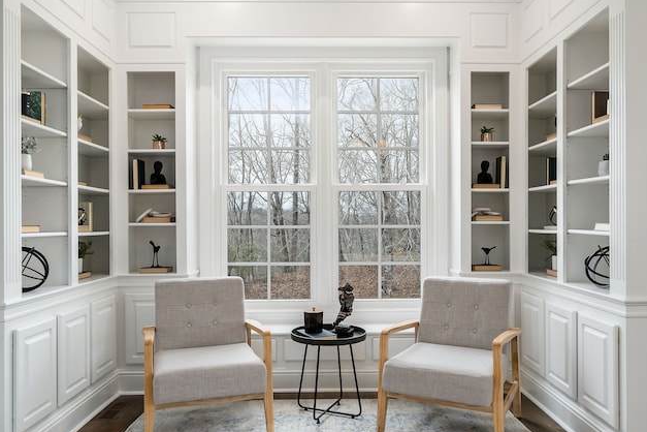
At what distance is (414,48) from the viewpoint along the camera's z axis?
4086 millimetres

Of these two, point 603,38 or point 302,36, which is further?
point 302,36

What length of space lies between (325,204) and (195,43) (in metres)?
1.68

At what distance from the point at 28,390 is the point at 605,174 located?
3480 millimetres

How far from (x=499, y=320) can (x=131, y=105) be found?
10.7 feet

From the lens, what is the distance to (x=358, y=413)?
10.9 feet

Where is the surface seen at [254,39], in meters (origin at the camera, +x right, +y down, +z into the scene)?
(-0.55, -1.39, 3.86)

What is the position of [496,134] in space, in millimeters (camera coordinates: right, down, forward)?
(1474, -689, 4161)

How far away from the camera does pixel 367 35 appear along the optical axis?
381 cm

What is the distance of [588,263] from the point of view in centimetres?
311

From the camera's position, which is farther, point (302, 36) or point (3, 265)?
point (302, 36)

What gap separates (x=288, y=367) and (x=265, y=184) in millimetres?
1497

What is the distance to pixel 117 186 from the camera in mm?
3774

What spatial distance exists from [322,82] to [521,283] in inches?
89.9

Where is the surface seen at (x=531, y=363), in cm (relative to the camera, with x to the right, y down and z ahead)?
(154, 109, 361)

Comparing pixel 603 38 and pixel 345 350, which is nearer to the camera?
pixel 603 38

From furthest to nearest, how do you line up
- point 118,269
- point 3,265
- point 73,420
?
point 118,269 → point 73,420 → point 3,265

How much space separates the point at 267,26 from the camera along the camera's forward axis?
150 inches

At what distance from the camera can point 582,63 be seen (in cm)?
324

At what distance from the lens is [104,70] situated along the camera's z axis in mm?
3867

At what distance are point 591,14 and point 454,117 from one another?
4.23 ft

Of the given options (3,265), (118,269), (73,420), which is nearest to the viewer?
(3,265)

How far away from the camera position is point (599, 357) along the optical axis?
2.75 m
